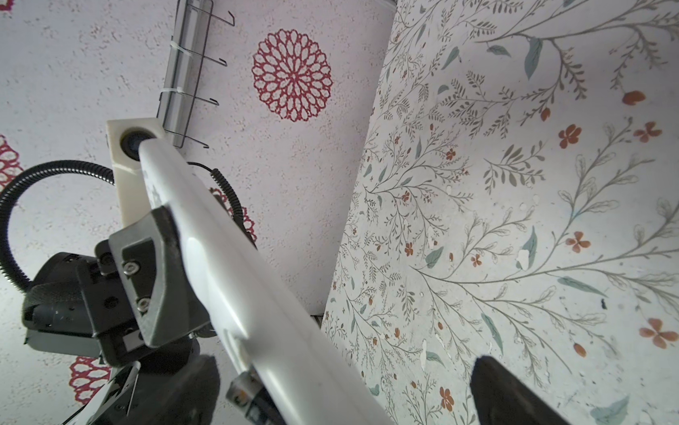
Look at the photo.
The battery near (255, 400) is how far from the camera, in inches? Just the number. 3.5
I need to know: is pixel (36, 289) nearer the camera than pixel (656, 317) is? no
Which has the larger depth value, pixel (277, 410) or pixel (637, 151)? pixel (637, 151)
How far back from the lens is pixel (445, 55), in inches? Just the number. 14.9
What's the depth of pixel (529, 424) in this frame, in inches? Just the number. 2.6
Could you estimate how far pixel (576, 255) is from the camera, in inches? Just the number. 7.5
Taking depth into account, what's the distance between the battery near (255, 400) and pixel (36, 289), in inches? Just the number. 8.8
